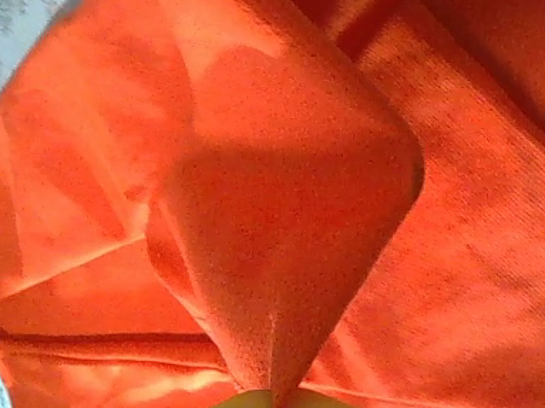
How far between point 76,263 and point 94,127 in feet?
0.28

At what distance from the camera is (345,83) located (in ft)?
0.37

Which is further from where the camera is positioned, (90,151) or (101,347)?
(101,347)

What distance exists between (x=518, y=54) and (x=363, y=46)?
0.04 metres

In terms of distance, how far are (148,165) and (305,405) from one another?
6.41 inches

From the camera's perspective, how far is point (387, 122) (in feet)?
0.36

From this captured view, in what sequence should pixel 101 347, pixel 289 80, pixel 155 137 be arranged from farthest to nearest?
1. pixel 101 347
2. pixel 155 137
3. pixel 289 80

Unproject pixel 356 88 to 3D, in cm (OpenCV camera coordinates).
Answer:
(1.7, -2.3, 11.3)

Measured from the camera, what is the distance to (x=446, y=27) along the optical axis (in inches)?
5.68

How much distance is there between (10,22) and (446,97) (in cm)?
24.4

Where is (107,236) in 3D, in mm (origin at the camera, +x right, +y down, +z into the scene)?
(-79, 16, 266)

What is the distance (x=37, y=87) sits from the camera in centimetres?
27.1

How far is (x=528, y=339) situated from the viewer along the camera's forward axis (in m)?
0.16

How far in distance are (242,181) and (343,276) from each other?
37 millimetres

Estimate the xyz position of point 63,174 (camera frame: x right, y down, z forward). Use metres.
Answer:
(-0.105, -0.015, 0.279)

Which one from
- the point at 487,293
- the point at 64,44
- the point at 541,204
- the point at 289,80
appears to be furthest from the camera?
the point at 64,44

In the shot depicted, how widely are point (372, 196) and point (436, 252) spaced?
2.75 inches

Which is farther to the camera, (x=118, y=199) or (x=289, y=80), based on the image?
(x=118, y=199)

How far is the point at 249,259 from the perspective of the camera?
0.374 ft

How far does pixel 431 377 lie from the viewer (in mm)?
184

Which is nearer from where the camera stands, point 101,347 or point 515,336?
point 515,336

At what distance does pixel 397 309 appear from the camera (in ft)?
0.61

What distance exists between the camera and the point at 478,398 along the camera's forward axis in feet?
0.56
